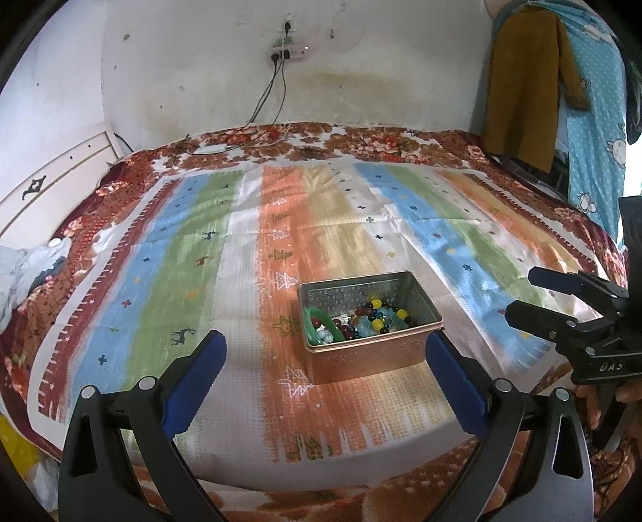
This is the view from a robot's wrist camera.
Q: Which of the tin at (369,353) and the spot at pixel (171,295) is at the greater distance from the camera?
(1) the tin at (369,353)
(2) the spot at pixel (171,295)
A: 2
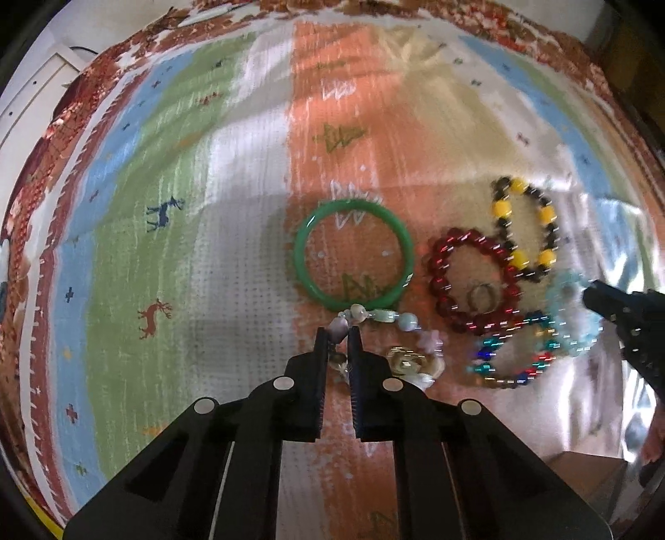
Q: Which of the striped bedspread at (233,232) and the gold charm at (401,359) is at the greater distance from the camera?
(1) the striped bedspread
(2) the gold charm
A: 1
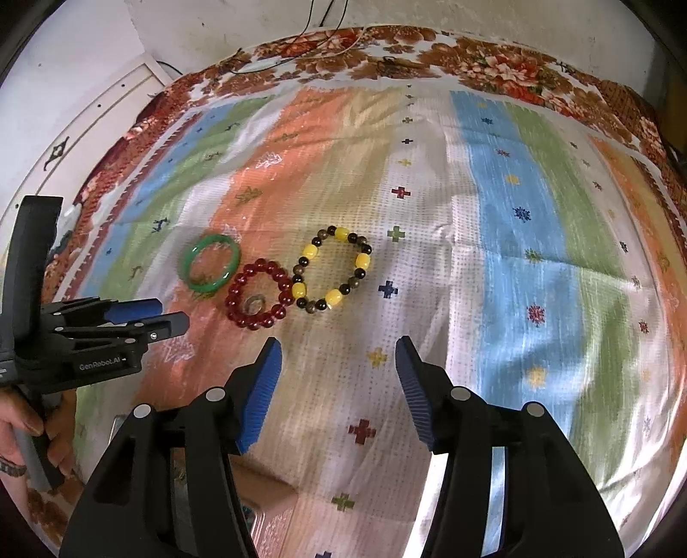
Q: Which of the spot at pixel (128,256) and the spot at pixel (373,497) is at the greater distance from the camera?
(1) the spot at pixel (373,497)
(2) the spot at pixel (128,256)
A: 2
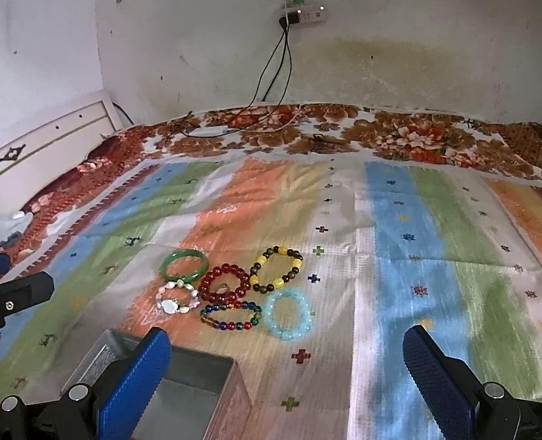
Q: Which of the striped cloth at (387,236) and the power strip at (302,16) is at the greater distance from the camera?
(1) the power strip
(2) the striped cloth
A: 1
